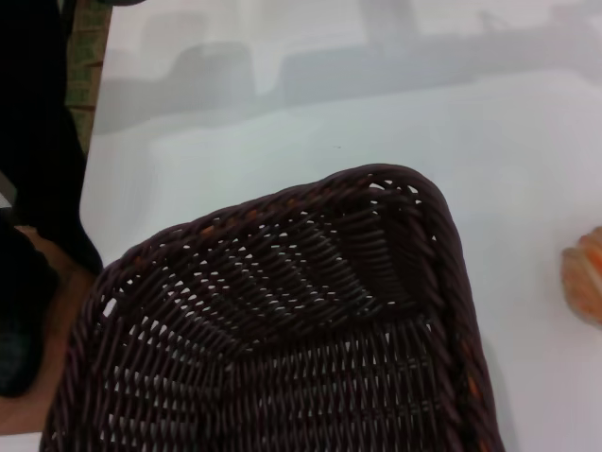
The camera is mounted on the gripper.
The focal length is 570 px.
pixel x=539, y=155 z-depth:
16.2 inches.
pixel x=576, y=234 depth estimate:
15.0 inches.
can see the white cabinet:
NO.
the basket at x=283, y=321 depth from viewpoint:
14.6 inches.
